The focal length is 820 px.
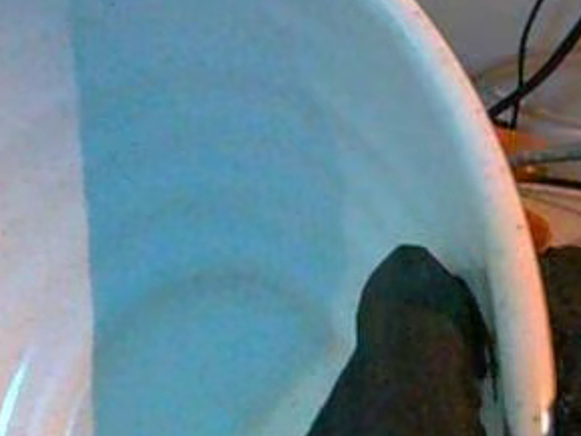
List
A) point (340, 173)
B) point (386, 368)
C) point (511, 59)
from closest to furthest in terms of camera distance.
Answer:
point (386, 368) < point (340, 173) < point (511, 59)

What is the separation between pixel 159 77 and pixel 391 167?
0.050 m

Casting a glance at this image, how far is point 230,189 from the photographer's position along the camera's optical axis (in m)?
0.140

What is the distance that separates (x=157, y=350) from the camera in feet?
0.485

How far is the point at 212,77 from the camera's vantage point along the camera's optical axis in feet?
0.439

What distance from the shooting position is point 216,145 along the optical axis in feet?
0.458

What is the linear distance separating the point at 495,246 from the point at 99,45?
0.092 m

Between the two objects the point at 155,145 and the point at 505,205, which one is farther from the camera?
the point at 155,145

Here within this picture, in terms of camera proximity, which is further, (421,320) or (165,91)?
(165,91)

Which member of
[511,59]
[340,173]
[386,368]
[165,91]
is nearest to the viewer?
[386,368]

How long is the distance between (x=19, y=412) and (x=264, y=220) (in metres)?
0.061

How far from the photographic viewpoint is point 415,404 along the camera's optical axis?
6.4cm

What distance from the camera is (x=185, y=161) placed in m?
0.145

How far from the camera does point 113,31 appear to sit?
0.140 meters

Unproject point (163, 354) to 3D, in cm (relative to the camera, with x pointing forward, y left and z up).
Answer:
(14.7, 2.2, -2.4)

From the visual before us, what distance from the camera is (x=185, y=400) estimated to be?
141 mm

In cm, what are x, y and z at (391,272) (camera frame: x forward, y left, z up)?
(8.3, -1.0, -0.6)

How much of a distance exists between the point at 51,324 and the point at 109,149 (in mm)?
35

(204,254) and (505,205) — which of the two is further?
(204,254)

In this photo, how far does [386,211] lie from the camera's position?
11.2cm

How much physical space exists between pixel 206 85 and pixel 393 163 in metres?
0.042

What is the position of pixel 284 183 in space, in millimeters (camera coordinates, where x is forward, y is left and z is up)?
(132, 1, 5)
